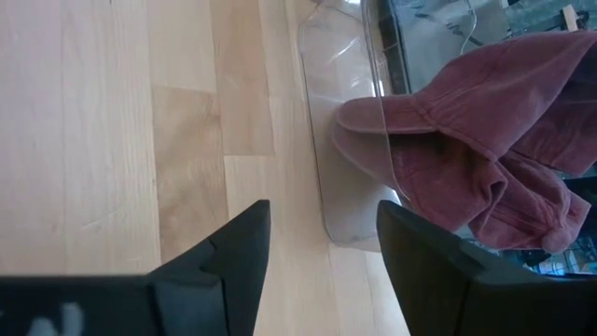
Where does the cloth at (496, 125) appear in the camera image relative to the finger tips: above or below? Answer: The cloth at (496, 125) appears above the finger tips in the camera image.
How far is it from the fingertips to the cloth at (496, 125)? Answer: Estimated at 114mm.
